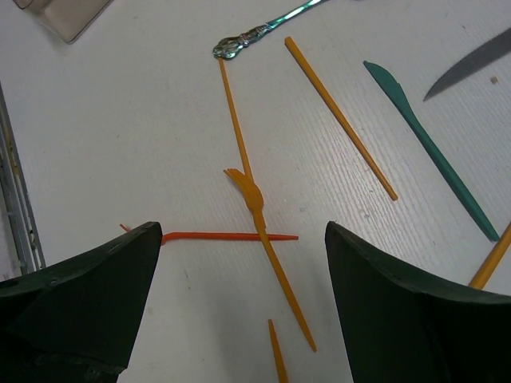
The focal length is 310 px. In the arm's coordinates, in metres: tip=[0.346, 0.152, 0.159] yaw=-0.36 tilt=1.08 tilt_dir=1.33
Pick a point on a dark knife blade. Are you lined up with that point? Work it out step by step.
Dark knife blade: pixel (496, 48)
Spot straight below the gripper: (282, 242)
Error right in the image ≈ 0.186 m
Error up in the image ≈ 0.164 m
Image right, in the arm's axes = (cos(yaw), sin(yaw)) = (cos(-0.36), sin(-0.36)) = (0.936, -0.352)
Image up, in the arm's axes = (-sin(yaw), cos(yaw)) = (0.352, 0.936)
Move = error right × image right + error up × image up = 0.186 × (0.936, -0.352) + 0.164 × (0.352, 0.936) = (0.232, 0.088) m
Goal = tip + move = (0.346, 0.152) + (0.232, 0.088) = (0.578, 0.240) m
Length of the move = √(0.232² + 0.088²) = 0.248 m
Lined up (within 0.02 m)? 0.248 ≥ 0.02, so no
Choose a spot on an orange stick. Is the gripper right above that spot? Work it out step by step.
Orange stick: pixel (277, 355)
Spot straight below the gripper: (282, 242)
Error right in the image ≈ -0.005 m
Error up in the image ≈ -0.099 m
Image right, in the arm's axes = (cos(yaw), sin(yaw)) = (cos(-0.36), sin(-0.36)) = (0.936, -0.352)
Image up, in the arm's axes = (-sin(yaw), cos(yaw)) = (0.352, 0.936)
Move = error right × image right + error up × image up = -0.005 × (0.936, -0.352) + (-0.099) × (0.352, 0.936) = (-0.040, -0.091) m
Goal = tip + move = (0.346, 0.152) + (-0.040, -0.091) = (0.306, 0.061) m
Length of the move = √((-0.040)² + (-0.091)²) = 0.099 m
Lined up (within 0.02 m)? 0.099 ≥ 0.02, so no
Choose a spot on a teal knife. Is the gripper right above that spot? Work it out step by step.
Teal knife: pixel (387, 83)
Spot straight below the gripper: (282, 242)
Error right in the image ≈ 0.098 m
Error up in the image ≈ 0.144 m
Image right, in the arm's axes = (cos(yaw), sin(yaw)) = (cos(-0.36), sin(-0.36)) = (0.936, -0.352)
Image up, in the arm's axes = (-sin(yaw), cos(yaw)) = (0.352, 0.936)
Move = error right × image right + error up × image up = 0.098 × (0.936, -0.352) + 0.144 × (0.352, 0.936) = (0.142, 0.100) m
Goal = tip + move = (0.346, 0.152) + (0.142, 0.100) = (0.488, 0.252) m
Length of the move = √(0.142² + 0.100²) = 0.174 m
Lined up (within 0.02 m)? 0.174 ≥ 0.02, so no
